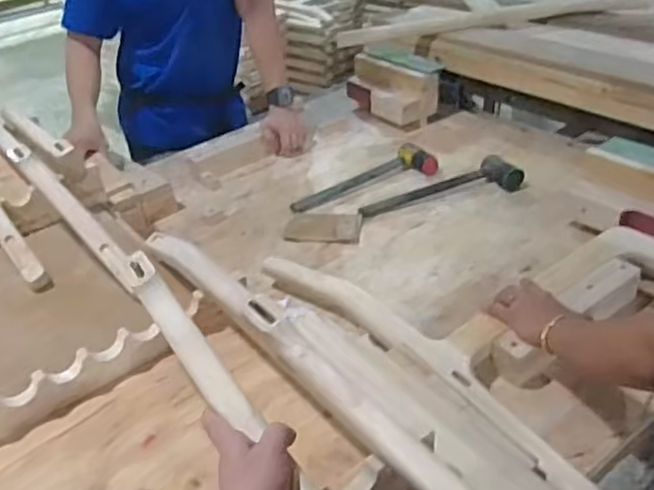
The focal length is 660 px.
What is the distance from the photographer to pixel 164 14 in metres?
1.47

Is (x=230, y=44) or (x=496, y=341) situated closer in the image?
(x=496, y=341)

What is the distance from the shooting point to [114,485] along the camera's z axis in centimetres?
63.3

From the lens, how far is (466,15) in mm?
1686

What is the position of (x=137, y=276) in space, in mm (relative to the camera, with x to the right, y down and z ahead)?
(-199, 33, 683)

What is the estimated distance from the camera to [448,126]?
5.154ft

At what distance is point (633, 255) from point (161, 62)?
3.602 ft

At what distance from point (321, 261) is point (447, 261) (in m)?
0.23

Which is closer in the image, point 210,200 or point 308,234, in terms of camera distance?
point 308,234

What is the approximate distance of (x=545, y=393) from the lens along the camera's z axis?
0.90m

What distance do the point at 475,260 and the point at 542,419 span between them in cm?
36.8

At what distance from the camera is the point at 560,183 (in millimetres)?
1337

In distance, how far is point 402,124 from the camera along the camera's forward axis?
1.58 meters

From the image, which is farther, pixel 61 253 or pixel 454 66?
pixel 454 66

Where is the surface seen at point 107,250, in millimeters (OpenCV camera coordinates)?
(-312, 8, 925)

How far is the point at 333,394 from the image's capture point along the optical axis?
60.8 centimetres

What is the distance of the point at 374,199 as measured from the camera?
137.0 centimetres

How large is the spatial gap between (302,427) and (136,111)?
1.21 meters

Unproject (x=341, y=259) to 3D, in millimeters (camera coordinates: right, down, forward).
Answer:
(26, 27, 1203)

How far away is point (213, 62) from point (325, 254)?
663mm

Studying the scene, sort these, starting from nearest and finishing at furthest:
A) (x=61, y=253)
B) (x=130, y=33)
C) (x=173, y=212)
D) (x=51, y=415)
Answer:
(x=51, y=415)
(x=61, y=253)
(x=173, y=212)
(x=130, y=33)

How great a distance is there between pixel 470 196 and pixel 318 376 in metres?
0.78

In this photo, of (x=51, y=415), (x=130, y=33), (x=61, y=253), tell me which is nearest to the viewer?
(x=51, y=415)
